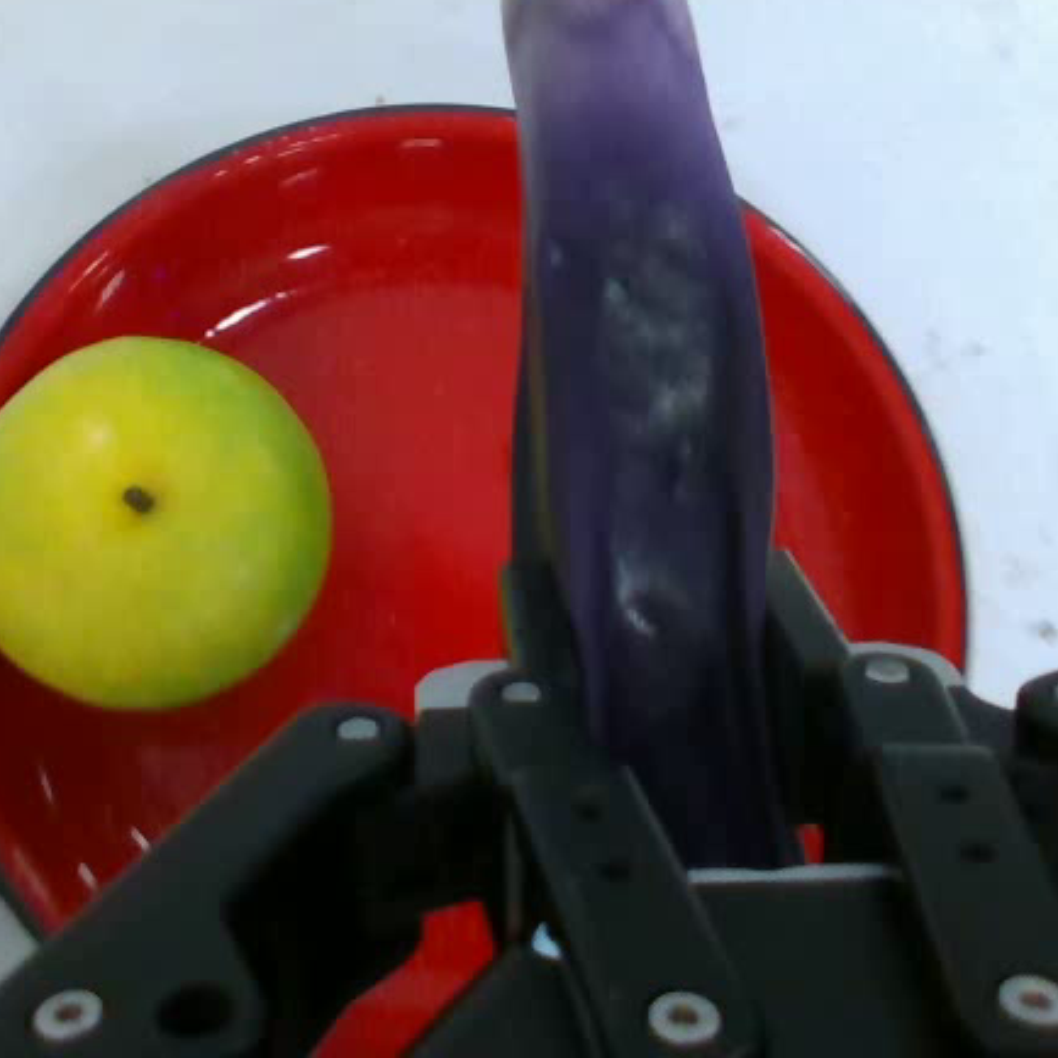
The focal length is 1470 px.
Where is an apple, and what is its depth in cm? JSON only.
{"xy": [140, 527], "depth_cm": 30.6}
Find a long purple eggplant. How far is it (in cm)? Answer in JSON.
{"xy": [644, 410], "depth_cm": 16.6}
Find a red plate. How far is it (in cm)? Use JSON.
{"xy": [342, 252], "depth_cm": 38.7}
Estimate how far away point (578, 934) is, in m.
0.103
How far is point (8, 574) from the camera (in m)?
0.304
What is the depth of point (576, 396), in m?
0.169
